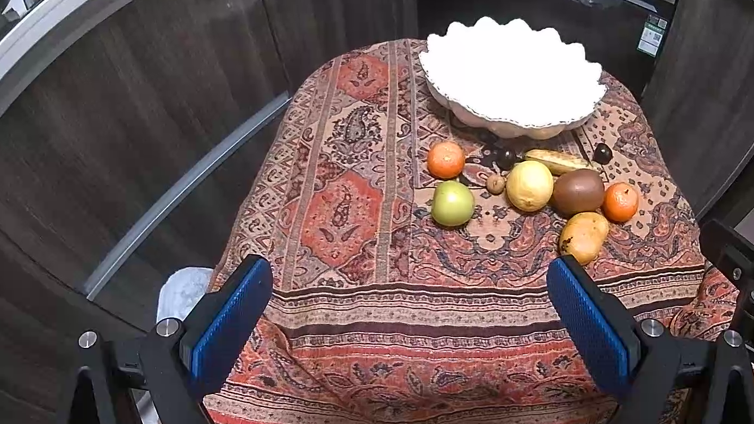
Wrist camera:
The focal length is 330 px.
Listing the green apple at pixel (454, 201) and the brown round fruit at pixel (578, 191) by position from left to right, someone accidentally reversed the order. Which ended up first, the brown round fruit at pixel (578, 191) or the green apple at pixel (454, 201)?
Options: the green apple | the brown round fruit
the brown round fruit
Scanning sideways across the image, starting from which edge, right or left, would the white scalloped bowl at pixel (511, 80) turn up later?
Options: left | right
left
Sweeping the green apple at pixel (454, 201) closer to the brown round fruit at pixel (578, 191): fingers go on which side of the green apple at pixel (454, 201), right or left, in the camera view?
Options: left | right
left
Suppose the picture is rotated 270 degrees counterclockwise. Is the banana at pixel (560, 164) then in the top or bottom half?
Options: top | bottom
bottom
